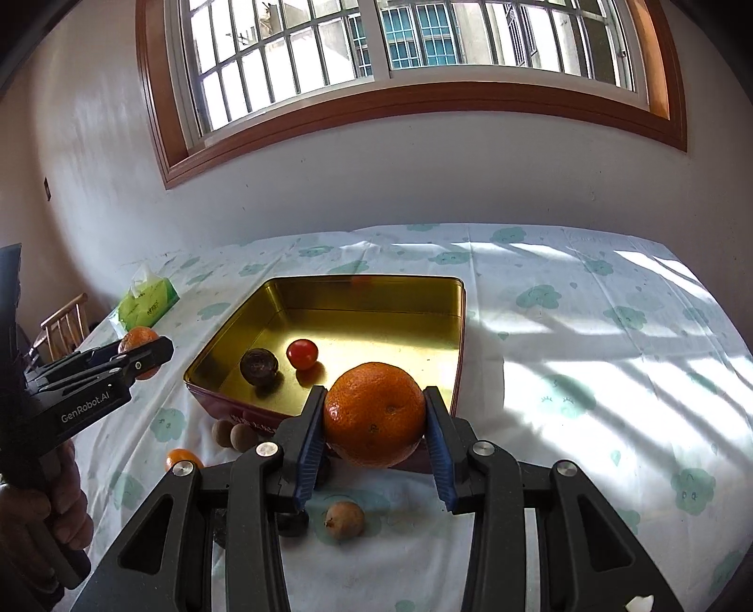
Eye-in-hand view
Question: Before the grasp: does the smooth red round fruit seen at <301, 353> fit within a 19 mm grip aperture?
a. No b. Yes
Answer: a

